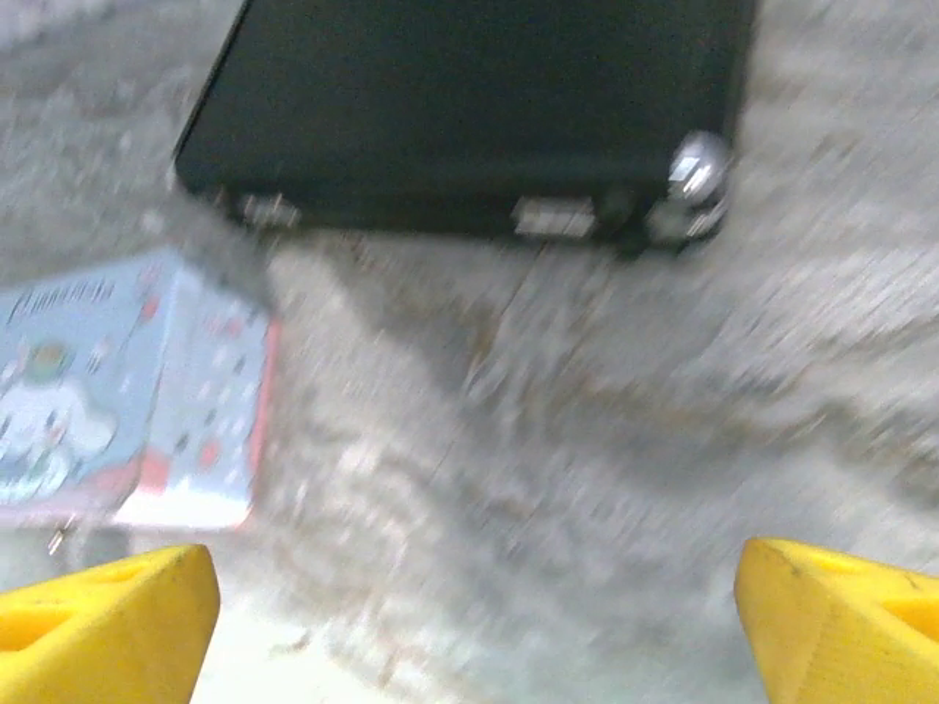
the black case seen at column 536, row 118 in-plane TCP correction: right 1.0 in, up 2.3 in
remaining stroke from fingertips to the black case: 7.2 in
